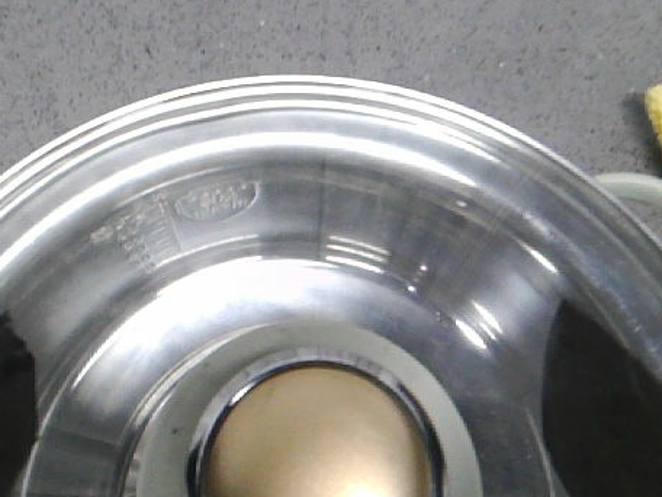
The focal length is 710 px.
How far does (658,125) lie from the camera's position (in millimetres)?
367

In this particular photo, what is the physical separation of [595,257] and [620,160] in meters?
0.193

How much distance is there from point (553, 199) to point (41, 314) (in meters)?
0.159

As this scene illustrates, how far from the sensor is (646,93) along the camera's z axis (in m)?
0.375

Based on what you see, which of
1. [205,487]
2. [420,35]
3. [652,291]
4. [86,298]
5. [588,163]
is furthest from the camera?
[420,35]

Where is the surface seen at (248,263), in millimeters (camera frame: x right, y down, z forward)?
(-31, 6, 265)

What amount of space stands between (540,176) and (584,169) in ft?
0.590

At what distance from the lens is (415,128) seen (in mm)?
223

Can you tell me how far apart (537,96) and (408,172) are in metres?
0.198

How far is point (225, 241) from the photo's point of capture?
253mm

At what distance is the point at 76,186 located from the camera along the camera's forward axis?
20.9 cm

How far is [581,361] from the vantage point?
0.320ft

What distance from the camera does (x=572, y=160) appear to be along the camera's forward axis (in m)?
0.380

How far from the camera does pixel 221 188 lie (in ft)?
0.759

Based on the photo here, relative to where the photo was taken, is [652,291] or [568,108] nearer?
[652,291]

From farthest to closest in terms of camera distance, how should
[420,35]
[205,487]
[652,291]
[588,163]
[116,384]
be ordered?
[420,35] → [588,163] → [116,384] → [652,291] → [205,487]

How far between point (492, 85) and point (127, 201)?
24.7cm

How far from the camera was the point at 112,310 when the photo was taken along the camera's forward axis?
24.3 cm

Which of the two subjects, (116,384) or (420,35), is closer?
(116,384)

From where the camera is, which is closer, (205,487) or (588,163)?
(205,487)

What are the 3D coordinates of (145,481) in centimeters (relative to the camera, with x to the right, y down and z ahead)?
(-3.7, 4.6, 14.4)

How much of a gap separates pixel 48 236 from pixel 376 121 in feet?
0.345

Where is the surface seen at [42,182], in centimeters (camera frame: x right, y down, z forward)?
(-8.3, -1.9, 20.3)
